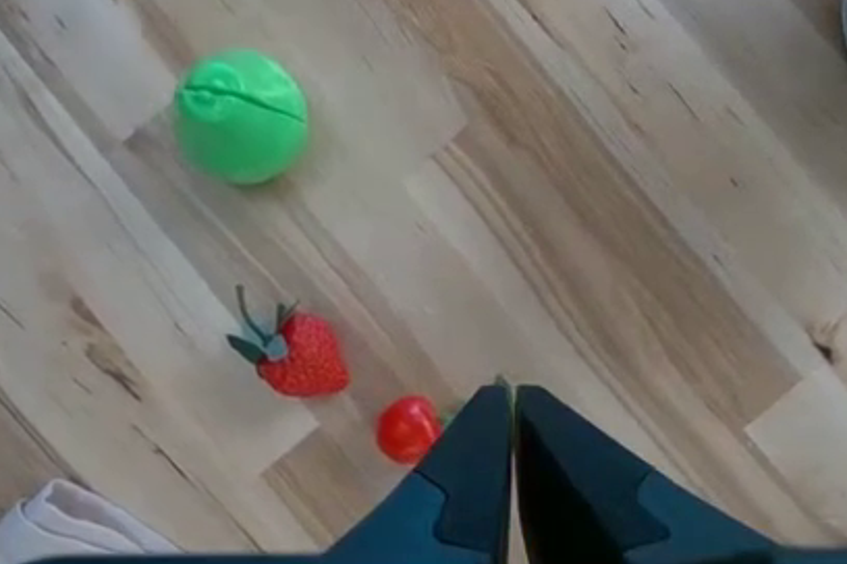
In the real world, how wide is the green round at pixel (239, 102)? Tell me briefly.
I'd say 46 mm.
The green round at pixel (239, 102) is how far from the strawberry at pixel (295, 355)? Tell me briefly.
About 93 mm, straight-line.
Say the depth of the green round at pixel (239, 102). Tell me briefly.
227 mm.
